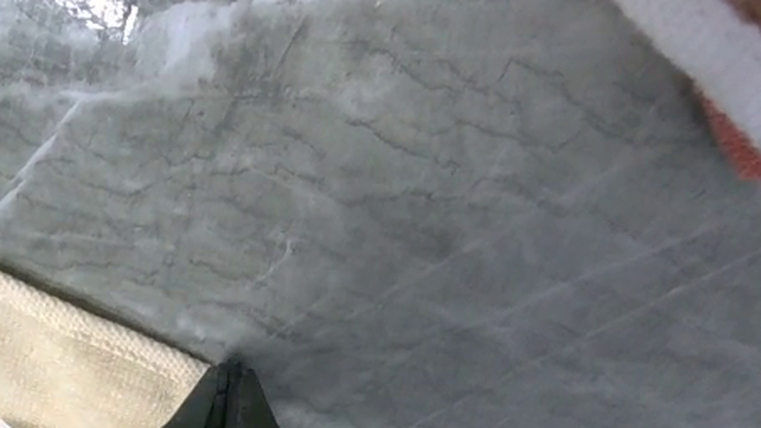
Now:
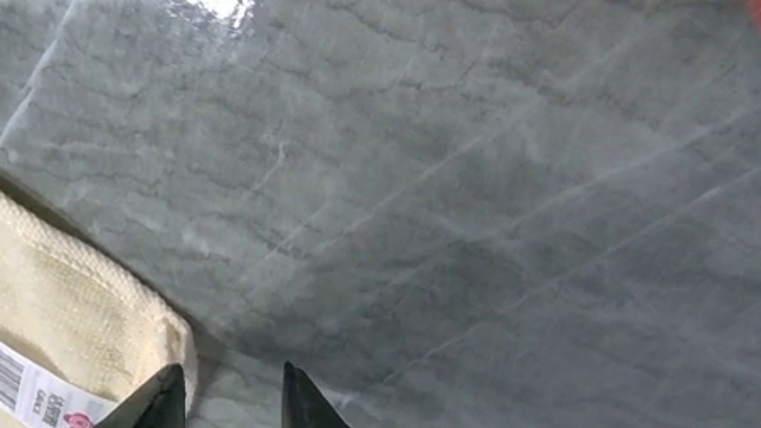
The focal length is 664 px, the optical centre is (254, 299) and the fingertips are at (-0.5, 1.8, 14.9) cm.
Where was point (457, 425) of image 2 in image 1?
out of view
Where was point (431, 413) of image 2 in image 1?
out of view
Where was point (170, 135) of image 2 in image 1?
[173, 229]
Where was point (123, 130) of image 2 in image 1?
[122, 223]
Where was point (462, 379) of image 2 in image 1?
out of view
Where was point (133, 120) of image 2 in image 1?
[134, 214]
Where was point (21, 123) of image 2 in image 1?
[5, 213]
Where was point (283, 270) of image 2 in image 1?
[281, 353]
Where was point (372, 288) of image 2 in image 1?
[368, 368]
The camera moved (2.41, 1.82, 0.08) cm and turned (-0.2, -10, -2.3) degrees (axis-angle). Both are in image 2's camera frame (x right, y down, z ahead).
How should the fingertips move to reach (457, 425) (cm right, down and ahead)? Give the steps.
In image 1: out of view, so can't triangulate
Depth ≈ 15.1 cm
Right of the camera = (x − centre x) × depth ÷ focal length = (457 − 254) × 15.1 ÷ 664 = 4.6 cm
Down from the camera = (y − centre y) × depth ÷ focal length = (425 − 299) × 15.1 ÷ 664 = 2.9 cm
From the fingertips = (right, down, depth) − fingertips = (4.6, 2.9, 15.1) − (-0.5, 1.8, 14.9) = (5.1, 1.1, 0.2) cm
Between the fingers? no
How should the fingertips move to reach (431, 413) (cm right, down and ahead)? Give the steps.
In image 1: out of view, so can't triangulate
Depth ≈ 15.1 cm
Right of the camera = (x − centre x) × depth ÷ focal length = (431 − 254) × 15.1 ÷ 664 = 4.0 cm
Down from the camera = (y − centre y) × depth ÷ focal length = (413 − 299) × 15.1 ÷ 664 = 2.6 cm
From the fingertips = (right, down, depth) − fingertips = (4.0, 2.6, 15.1) − (-0.5, 1.8, 14.9) = (4.5, 0.8, 0.2) cm
Between the fingers? maybe
